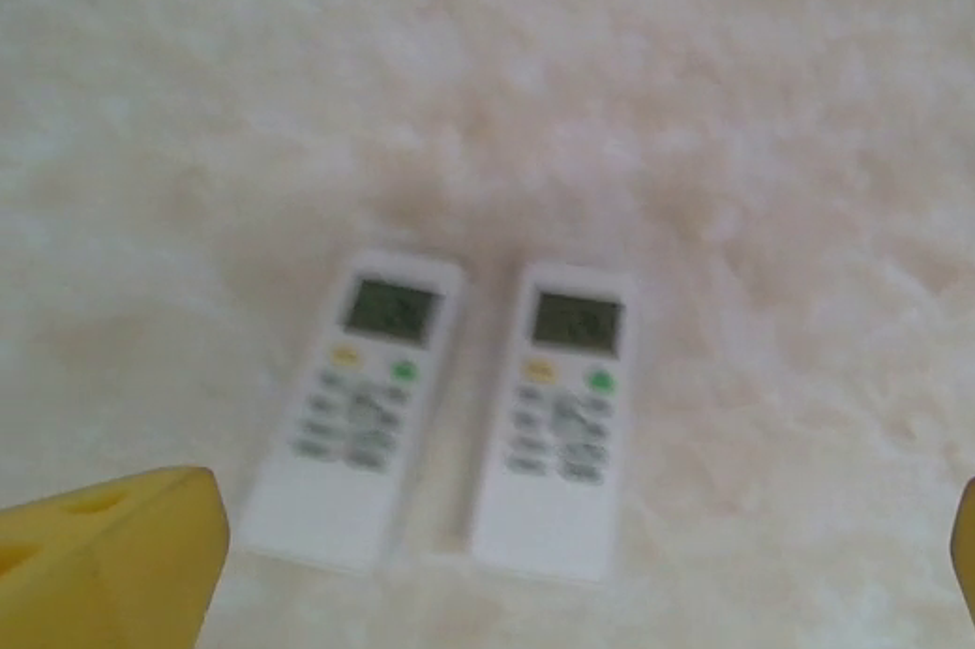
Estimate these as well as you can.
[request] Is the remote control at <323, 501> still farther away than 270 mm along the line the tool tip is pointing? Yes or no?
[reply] No
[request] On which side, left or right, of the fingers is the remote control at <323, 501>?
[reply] Left
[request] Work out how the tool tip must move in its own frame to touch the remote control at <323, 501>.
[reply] Left 99 mm, down 135 mm, forward 133 mm
